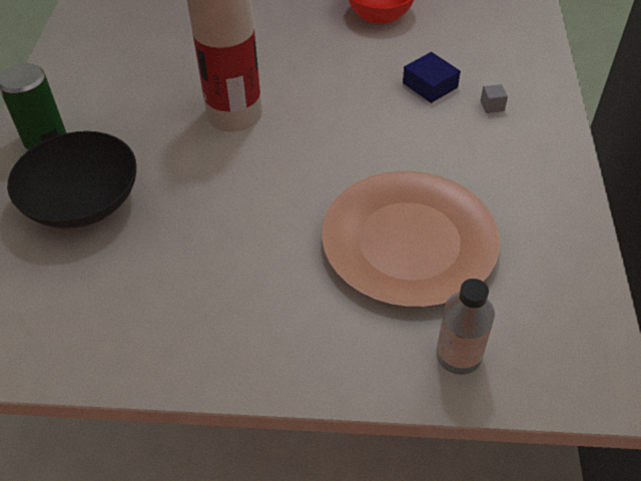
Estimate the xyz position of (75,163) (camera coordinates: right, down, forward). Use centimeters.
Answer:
(-35.8, -11.2, 109.4)

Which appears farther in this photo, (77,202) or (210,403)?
(77,202)

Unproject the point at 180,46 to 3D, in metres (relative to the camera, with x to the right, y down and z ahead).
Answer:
(-0.243, -0.337, 1.299)

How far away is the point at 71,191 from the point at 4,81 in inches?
6.97

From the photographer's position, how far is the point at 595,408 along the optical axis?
0.847 m

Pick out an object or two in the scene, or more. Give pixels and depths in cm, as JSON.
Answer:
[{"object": "plate", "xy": [410, 237], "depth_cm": 100.8}, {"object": "bowl", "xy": [72, 178], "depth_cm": 108.8}, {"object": "bottle", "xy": [465, 328], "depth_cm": 80.8}, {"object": "block", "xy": [431, 77], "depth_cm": 118.0}]

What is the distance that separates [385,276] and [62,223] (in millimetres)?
426

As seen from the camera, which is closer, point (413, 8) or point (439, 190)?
point (439, 190)

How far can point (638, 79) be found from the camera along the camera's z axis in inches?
57.07

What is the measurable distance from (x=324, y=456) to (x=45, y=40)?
3.516 feet

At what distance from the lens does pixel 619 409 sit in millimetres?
846

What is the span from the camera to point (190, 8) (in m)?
1.011

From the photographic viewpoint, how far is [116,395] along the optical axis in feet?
2.844

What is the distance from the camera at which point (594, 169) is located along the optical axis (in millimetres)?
1091

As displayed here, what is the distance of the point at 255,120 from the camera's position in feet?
3.814

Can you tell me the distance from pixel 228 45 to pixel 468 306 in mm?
504

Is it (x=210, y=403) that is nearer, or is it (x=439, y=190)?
(x=210, y=403)

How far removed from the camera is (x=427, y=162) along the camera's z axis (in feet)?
3.627
